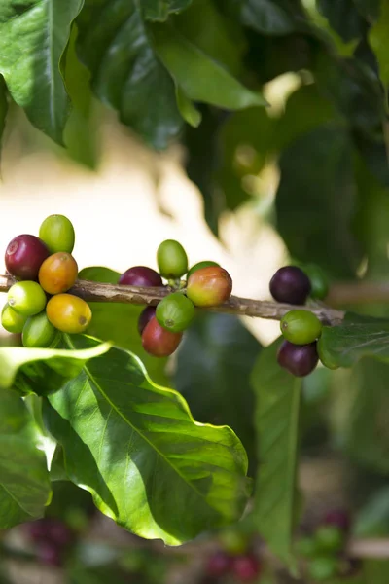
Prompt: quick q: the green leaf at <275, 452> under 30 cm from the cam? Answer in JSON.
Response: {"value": false}

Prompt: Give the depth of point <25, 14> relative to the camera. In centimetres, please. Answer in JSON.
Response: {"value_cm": 34.7}

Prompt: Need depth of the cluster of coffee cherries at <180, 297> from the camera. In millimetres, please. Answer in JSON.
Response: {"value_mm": 340}

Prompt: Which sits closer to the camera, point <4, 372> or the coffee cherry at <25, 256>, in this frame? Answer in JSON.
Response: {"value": "point <4, 372>"}

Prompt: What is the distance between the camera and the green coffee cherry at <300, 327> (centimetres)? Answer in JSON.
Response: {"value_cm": 34.6}

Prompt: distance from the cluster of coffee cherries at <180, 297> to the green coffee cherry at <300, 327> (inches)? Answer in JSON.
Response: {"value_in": 1.7}

